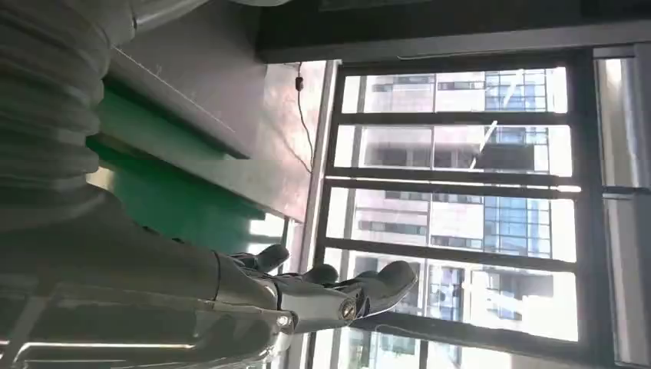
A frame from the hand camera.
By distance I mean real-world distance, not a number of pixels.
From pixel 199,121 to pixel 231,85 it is 7.9 cm.
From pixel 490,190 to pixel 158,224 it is 255.9 cm.
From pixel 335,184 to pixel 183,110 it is 257.8 cm.
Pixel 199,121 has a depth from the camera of 37.6 cm.
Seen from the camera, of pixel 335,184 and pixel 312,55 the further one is pixel 335,184.
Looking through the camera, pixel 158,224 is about 40.6 cm away.
